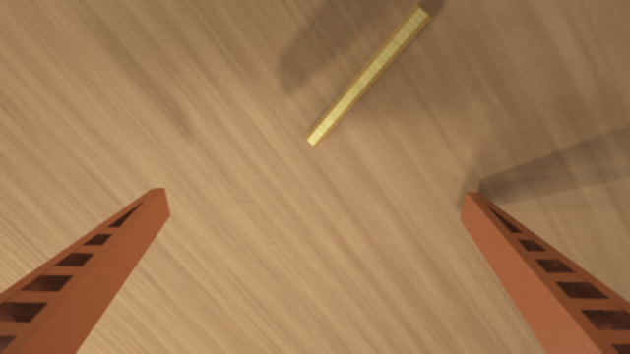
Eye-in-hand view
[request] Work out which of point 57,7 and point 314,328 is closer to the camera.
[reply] point 57,7
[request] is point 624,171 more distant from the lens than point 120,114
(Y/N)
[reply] N
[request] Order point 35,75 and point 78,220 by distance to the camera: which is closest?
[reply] point 35,75
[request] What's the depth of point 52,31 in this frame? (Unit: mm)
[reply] 146
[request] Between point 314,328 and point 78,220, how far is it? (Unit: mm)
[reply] 164
